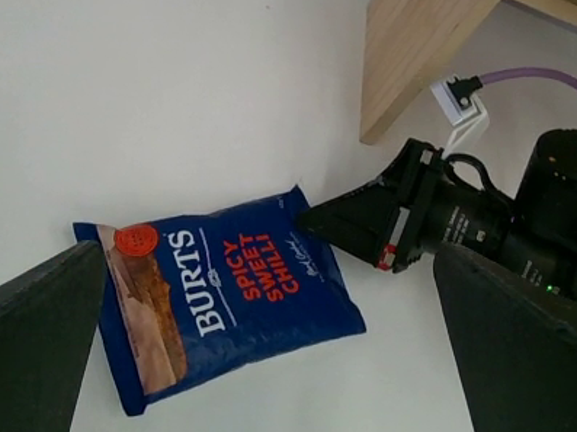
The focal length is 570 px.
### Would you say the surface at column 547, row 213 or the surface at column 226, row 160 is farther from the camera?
The surface at column 226, row 160.

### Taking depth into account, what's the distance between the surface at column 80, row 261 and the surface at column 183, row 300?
~0.275 meters.

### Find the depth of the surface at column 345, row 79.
~0.584 meters.

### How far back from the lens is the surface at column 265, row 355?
~0.411 meters.

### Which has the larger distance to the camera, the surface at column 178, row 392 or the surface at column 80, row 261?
The surface at column 178, row 392.

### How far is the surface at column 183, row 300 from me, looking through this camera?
~0.400 meters.

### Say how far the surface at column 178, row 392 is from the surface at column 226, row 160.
~0.200 meters.

